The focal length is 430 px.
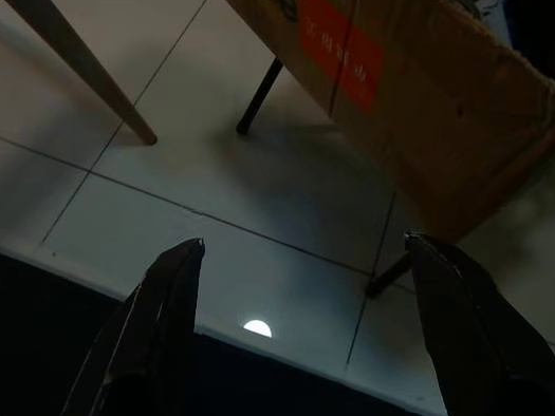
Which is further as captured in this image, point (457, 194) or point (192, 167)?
point (192, 167)

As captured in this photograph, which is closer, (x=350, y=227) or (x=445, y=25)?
(x=445, y=25)

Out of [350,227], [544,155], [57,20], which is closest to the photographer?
[544,155]

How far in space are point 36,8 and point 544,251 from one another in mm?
961

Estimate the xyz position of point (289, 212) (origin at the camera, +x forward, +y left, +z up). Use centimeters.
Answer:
(86.1, -2.3, -0.9)

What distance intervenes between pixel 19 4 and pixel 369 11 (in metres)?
0.484

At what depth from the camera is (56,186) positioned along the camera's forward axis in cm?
86.9

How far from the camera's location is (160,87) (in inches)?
38.63

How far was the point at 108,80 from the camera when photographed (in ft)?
2.449

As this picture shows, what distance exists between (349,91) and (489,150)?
0.169 metres

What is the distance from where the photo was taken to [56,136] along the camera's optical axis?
3.005 feet

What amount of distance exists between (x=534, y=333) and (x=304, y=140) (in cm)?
86.0

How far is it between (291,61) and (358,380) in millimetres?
520

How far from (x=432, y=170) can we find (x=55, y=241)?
0.726m

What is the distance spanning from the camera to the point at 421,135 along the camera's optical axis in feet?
1.244

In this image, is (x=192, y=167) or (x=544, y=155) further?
(x=192, y=167)

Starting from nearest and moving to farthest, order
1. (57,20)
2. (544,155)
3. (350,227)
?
(544,155) → (57,20) → (350,227)

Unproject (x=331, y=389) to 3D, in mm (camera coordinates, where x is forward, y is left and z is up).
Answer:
(693, -85, -287)

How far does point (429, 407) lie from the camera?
27.83 inches

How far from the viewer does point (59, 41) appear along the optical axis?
620 millimetres

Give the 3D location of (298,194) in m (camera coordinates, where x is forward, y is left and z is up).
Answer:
(0.874, -0.043, 0.028)

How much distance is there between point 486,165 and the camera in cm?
33.0

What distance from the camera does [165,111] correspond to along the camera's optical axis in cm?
95.2
